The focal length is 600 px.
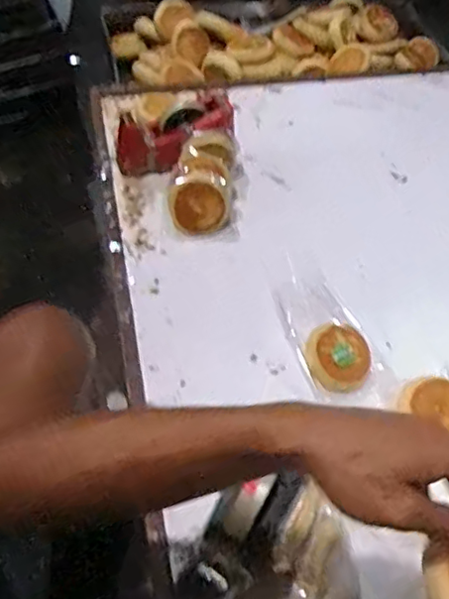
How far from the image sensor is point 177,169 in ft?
3.276

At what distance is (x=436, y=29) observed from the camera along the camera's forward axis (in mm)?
1737

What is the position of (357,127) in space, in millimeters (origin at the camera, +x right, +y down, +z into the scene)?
(263, -342, 1133)

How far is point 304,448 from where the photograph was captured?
0.378 meters

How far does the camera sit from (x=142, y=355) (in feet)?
2.845

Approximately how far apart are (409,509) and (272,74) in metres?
1.085

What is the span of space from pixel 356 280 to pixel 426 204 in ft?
0.689

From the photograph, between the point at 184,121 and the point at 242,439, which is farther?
the point at 184,121

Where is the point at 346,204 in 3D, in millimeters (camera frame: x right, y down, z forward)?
(222, -173, 1056)

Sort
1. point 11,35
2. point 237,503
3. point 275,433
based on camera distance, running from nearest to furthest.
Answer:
1. point 275,433
2. point 237,503
3. point 11,35

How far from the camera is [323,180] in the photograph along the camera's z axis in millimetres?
1079

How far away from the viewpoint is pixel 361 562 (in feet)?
2.339

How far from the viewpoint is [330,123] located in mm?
1140

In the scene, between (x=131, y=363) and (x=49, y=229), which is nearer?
(x=131, y=363)

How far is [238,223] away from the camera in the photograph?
1.010 meters

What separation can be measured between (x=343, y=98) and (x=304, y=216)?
1.028 ft

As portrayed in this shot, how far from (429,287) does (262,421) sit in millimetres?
711

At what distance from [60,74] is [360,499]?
3.943ft

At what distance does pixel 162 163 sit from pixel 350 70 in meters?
0.546

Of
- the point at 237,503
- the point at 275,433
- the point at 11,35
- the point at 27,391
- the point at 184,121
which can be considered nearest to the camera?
the point at 275,433

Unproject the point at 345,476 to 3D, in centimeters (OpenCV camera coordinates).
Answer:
(7.3, 10.5, 36.9)

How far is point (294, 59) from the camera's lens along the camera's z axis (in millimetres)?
1261

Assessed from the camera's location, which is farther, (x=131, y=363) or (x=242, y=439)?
(x=131, y=363)
